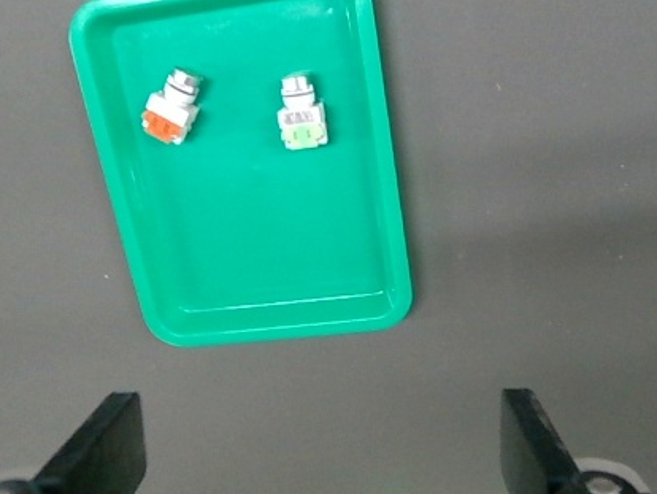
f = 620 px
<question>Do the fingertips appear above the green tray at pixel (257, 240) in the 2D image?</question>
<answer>no</answer>
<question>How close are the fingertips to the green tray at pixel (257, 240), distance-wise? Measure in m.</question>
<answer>0.440</answer>
